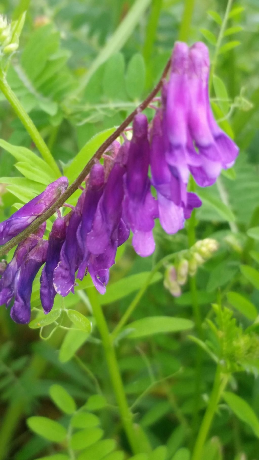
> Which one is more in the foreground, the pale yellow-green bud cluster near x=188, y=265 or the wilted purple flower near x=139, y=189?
The wilted purple flower.
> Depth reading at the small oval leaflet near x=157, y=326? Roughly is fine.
11cm.
